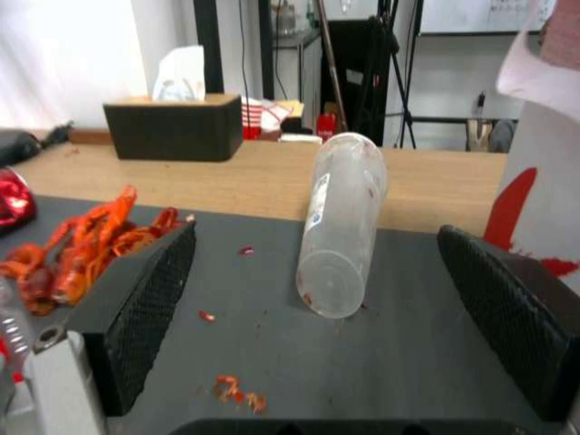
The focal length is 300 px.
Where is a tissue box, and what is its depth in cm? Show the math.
Location: (150, 130)
Endpoints: (110, 132), (241, 126)
Apparent span = √((241 - 110)² + (132 - 126)²) = 131 px
Physical span ≈ 23.6 cm
Depth = focal length × physical span / apparent span = 300 × 23.6 / 131 = 54.0 cm
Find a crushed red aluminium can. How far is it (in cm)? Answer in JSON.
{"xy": [17, 200], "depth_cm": 36.9}
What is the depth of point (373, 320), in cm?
25.6
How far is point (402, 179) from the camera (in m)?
0.463
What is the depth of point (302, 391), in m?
0.211
